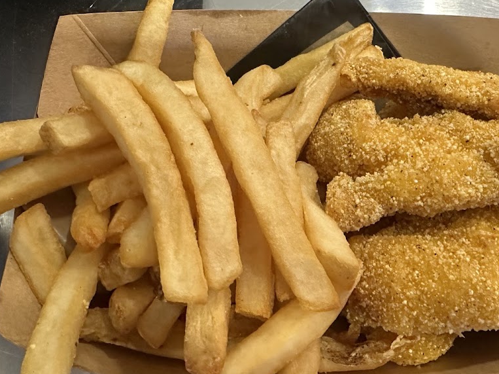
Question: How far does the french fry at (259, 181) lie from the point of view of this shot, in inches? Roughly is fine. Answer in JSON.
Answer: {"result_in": 10}

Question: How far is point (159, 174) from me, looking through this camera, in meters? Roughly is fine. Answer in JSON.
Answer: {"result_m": 0.24}

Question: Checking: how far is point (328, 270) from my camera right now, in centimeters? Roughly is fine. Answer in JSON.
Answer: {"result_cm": 25}

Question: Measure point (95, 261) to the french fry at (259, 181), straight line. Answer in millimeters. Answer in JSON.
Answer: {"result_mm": 65}

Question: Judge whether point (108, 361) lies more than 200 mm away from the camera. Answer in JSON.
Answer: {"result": true}

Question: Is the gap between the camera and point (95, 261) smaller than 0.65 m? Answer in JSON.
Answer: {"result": true}

